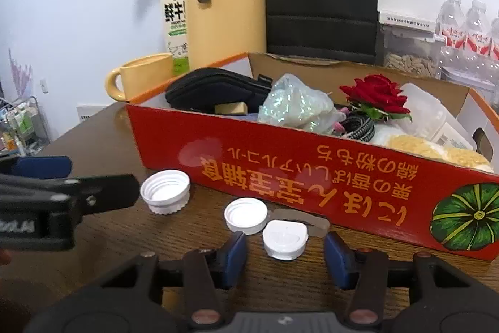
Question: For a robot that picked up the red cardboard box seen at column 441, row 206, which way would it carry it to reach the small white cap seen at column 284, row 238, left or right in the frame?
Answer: Left.

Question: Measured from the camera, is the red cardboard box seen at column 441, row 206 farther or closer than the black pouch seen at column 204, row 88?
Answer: Closer.

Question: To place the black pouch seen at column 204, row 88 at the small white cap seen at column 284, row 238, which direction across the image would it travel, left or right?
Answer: Right.

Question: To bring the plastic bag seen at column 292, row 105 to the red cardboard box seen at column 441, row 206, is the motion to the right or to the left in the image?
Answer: Right.

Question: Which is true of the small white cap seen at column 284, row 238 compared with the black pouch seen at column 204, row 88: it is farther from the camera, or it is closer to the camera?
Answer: Closer.

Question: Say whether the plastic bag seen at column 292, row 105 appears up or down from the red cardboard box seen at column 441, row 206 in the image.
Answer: Up.

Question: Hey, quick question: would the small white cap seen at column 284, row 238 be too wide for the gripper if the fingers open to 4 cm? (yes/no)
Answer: No.

